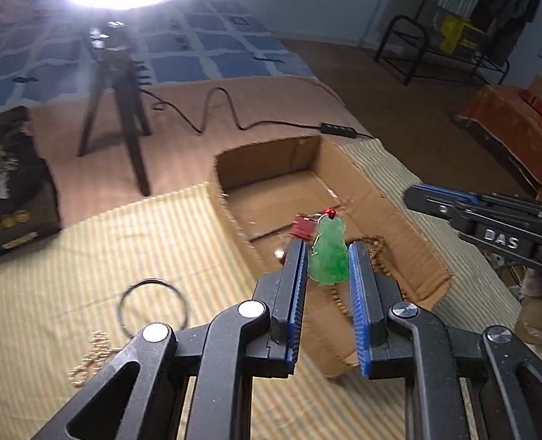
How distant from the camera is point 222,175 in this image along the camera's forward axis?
36.0cm

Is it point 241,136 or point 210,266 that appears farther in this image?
point 241,136

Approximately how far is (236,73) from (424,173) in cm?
82.4

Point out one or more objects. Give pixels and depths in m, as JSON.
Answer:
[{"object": "green jade pendant", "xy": [328, 256], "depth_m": 0.120}, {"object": "cardboard box", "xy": [269, 155], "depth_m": 0.381}]

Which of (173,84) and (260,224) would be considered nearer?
(260,224)

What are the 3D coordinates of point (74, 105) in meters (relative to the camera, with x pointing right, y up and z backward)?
(-0.342, 0.172, -0.426)

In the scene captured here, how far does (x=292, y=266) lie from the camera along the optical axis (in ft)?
0.335

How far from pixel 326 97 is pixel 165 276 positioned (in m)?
0.492

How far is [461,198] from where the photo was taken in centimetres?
18.6

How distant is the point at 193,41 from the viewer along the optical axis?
2.234 feet

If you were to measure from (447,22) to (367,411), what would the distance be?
87.92 inches

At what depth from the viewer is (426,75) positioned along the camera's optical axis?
1841mm

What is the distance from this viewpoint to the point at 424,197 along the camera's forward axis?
20.3 centimetres

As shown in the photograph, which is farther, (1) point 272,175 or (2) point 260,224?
(1) point 272,175

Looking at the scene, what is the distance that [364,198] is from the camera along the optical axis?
14.68 inches

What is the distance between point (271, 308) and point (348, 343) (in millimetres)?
234

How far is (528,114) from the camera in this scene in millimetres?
1135

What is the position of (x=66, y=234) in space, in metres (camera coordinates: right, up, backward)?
(-0.231, -0.026, -0.295)
